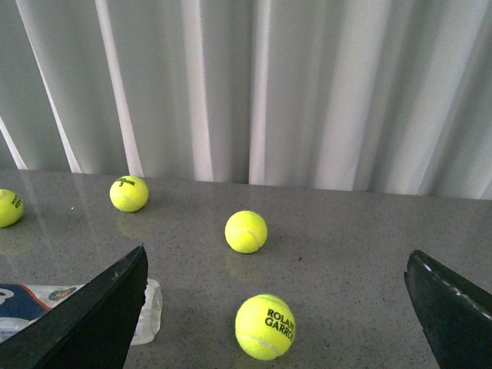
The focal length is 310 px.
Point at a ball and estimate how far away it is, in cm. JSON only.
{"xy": [265, 323], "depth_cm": 31.2}
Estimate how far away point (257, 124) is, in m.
0.62
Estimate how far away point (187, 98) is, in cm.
62.6
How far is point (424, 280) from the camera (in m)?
0.09
